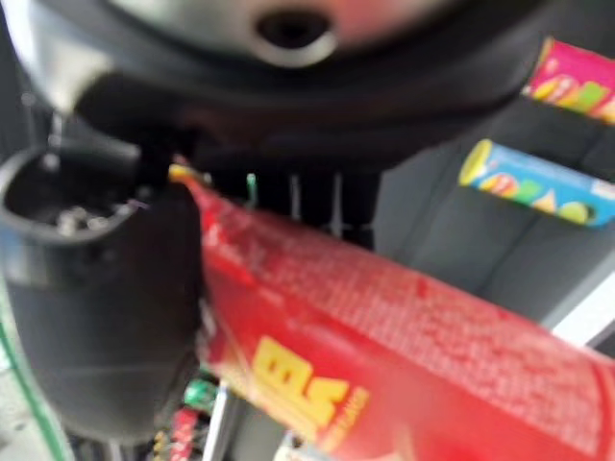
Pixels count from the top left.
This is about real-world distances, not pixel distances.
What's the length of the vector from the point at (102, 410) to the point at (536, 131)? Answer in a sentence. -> The straight-line distance between the point at (102, 410) and the point at (536, 131) is 46.8 centimetres.
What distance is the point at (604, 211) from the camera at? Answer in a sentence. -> The point at (604, 211) appears at a camera distance of 33.5 centimetres.
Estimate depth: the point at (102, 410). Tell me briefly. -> The point at (102, 410) sits 6.4 centimetres from the camera.
